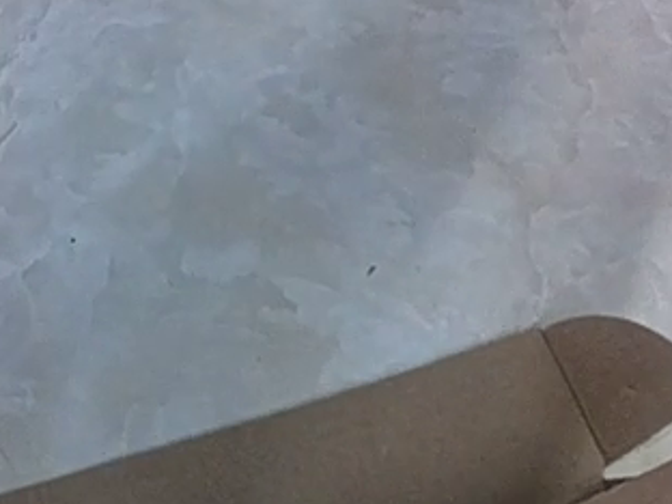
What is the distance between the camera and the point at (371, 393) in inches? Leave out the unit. 8.7
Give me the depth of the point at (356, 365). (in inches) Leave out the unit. 8.9
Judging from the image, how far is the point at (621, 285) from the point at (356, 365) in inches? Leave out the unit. 3.8
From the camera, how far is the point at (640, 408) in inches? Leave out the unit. 8.7
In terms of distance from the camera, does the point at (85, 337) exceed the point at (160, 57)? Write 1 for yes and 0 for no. 0
